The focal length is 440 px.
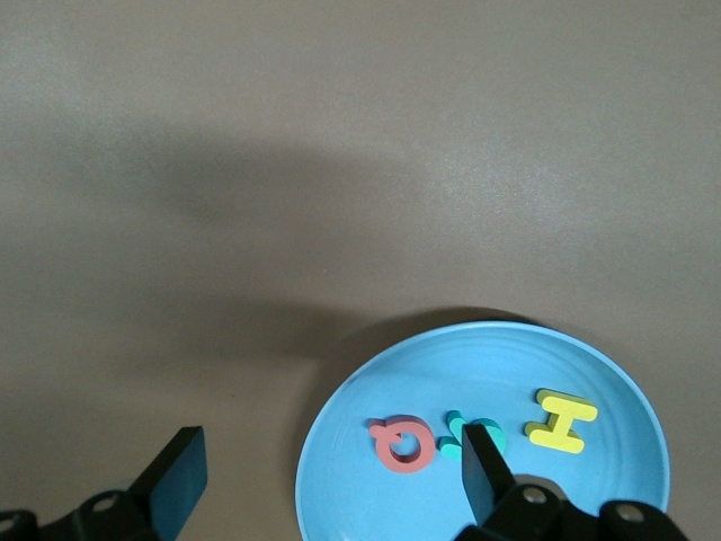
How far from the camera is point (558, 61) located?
21.0cm

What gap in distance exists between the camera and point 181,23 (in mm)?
208

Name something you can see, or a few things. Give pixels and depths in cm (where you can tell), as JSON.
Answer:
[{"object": "teal letter", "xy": [493, 432]}, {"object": "blue plate", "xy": [631, 396], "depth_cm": 21.9}]

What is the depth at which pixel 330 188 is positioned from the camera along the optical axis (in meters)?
0.22

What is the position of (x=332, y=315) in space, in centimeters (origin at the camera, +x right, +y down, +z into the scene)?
(-1.6, 2.3, 23.5)

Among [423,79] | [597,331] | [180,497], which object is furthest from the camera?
[597,331]

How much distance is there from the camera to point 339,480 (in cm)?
24.4

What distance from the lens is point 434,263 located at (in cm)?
23.0

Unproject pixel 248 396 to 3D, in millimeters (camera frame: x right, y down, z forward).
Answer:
(-65, 70, 245)

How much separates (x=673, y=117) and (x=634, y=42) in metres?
0.04

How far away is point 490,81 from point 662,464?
21.4 centimetres

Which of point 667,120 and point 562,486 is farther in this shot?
point 562,486

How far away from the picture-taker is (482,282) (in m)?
0.23

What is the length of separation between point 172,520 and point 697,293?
26.5cm

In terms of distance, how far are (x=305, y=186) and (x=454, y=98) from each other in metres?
0.09

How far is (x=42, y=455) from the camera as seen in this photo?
25.3 cm

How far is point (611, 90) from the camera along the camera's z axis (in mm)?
213

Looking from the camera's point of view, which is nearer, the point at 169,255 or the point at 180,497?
the point at 180,497
